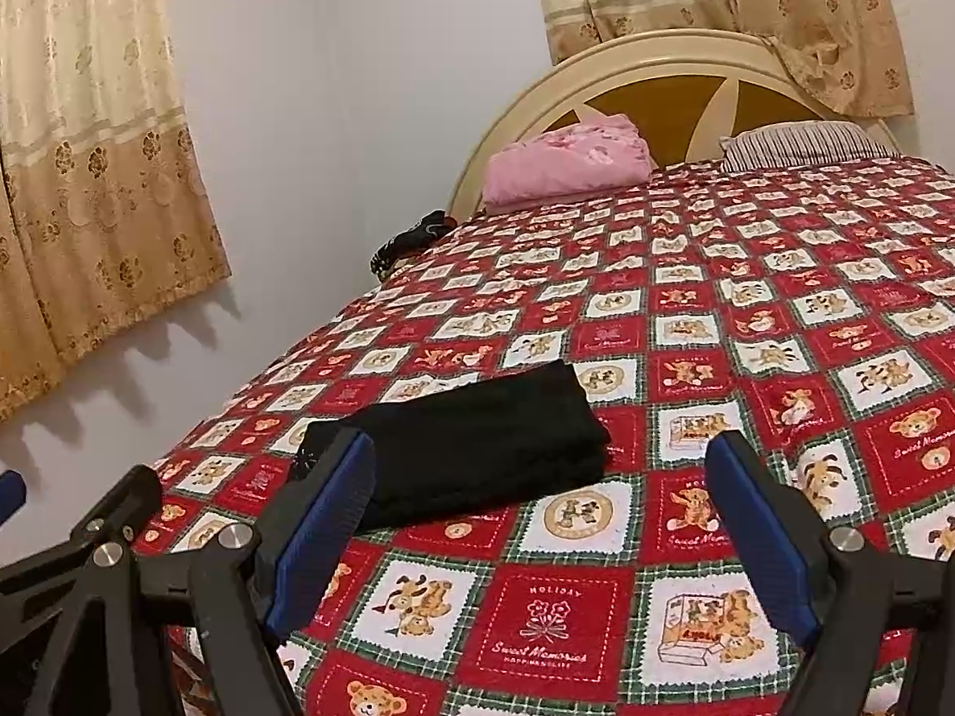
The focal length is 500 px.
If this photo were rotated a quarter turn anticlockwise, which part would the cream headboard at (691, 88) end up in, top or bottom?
Top.
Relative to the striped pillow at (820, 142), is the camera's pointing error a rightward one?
No.
